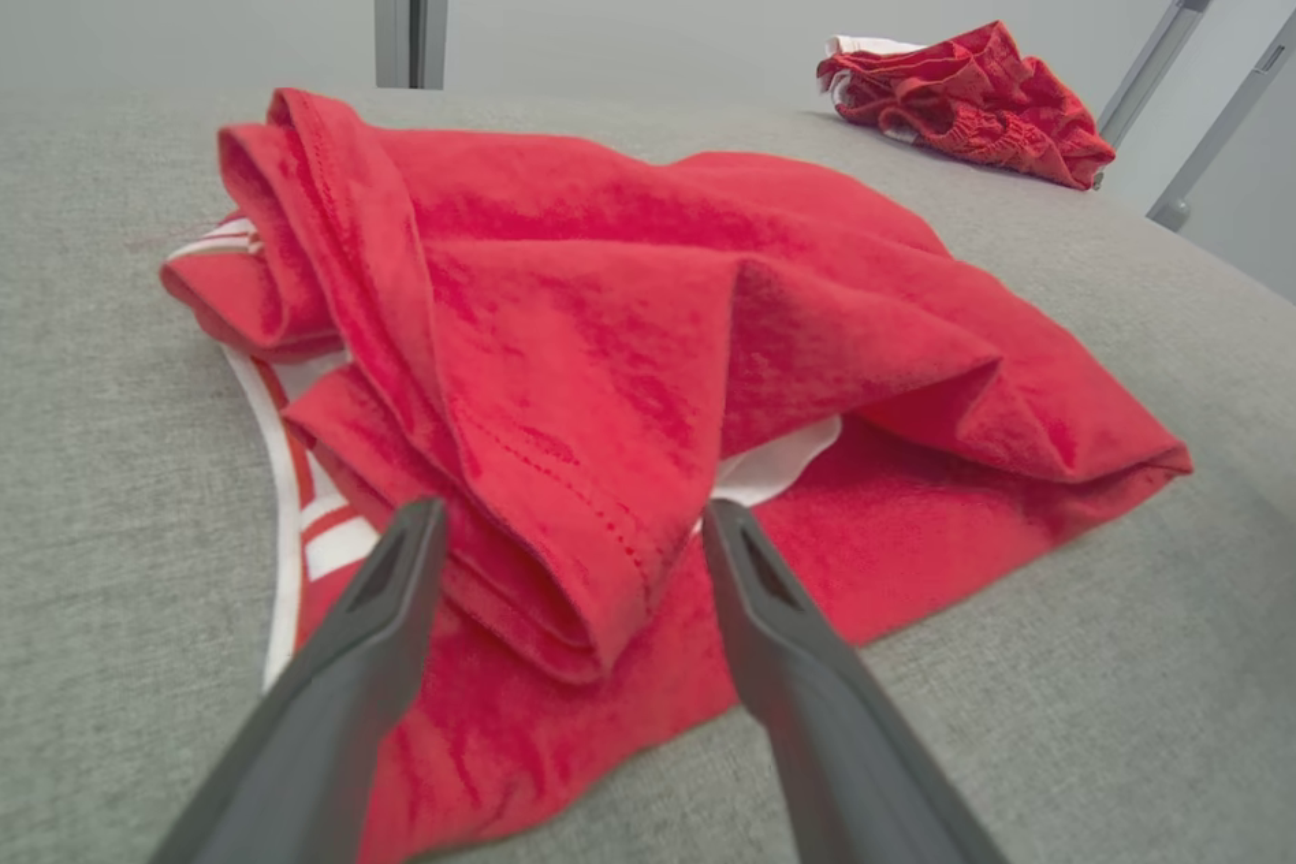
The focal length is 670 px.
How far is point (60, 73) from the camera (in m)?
0.516
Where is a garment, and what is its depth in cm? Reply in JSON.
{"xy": [969, 97], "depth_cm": 39.9}
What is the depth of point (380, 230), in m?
0.137
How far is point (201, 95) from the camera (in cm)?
28.8
